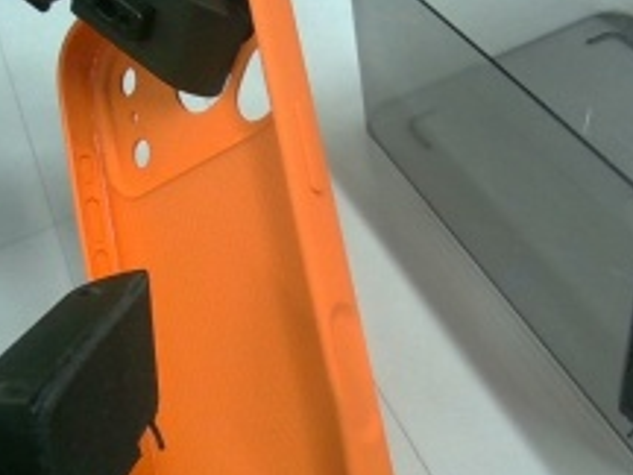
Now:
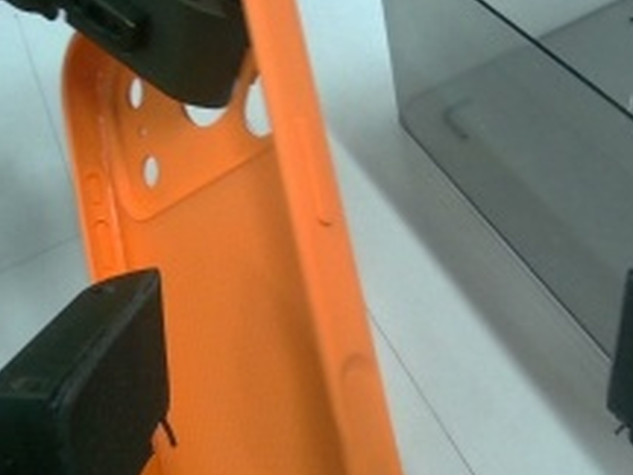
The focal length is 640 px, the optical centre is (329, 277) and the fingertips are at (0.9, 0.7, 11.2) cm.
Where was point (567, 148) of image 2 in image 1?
[520, 161]
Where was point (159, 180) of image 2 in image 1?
[150, 161]
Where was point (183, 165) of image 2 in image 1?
[174, 147]
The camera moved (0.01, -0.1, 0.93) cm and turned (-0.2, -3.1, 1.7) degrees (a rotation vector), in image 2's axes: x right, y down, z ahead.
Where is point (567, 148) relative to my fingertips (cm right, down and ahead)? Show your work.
Same point in image 1: (520, 161)
Lens distortion: small
Without the rotation = (520, 161) rotated by (0.2, 3.1, -1.7) degrees = (555, 150)
Parallax in x = 555 - 567 = -12 px
Pixels from centre = 555 - 329 = 226 px
Depth = (focal length * move right - pixels from centre * move ahead) / parallax = (640 * 0.01 - 226 * 0.93) / (-12) = (6.4 - 210.18) / (-12) = -203.78 / (-12) = 17.0 cm
Right of the camera = (x - centre x) * depth / focal length = (567 - 329) * 17.0 / 640 = 6.3 cm
Down from the camera = (y - centre y) * depth / focal length = (148 - 277) * 17.0 / 640 = -3.4 cm
Offset = (right, down, depth) - fingertips = (6.3, -3.4, 17.0) - (0.9, 0.7, 11.2) = (5.4, -4.1, 5.8) cm
Between the fingers? no
